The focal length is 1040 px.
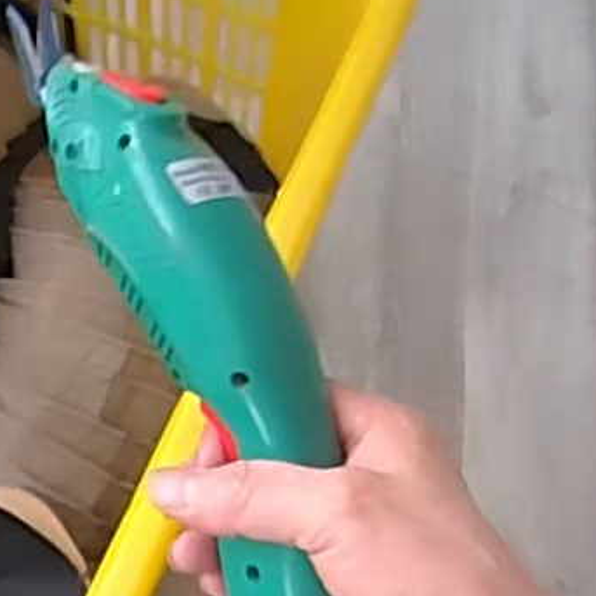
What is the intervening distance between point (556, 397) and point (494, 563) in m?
0.680

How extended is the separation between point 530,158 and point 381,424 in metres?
0.798

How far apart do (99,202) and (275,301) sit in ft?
0.203

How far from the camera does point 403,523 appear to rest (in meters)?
0.278

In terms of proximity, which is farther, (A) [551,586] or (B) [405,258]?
(B) [405,258]

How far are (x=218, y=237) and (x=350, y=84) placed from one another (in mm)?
274

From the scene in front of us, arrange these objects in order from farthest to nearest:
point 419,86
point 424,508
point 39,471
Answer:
point 419,86
point 39,471
point 424,508

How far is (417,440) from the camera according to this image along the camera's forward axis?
310 millimetres

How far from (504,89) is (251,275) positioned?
33.17 inches

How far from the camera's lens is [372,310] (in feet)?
3.105

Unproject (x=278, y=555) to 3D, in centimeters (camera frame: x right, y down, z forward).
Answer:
(-0.6, 7.6, 30.8)

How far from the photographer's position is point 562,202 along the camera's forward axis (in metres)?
1.042

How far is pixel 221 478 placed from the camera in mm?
295

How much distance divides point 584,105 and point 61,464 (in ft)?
2.284

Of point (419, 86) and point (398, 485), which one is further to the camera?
point (419, 86)

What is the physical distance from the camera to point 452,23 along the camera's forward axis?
1.146 m

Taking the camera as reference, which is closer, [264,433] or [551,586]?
[264,433]

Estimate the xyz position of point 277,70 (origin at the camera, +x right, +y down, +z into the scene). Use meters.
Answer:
(-0.016, -0.169, 0.778)

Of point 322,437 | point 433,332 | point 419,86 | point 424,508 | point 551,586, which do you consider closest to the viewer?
point 424,508

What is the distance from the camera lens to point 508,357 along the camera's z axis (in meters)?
0.951

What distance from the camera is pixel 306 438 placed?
1.020 ft

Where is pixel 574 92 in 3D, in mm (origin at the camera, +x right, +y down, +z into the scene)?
(285, -213, 1110)

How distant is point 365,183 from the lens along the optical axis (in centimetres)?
102.9
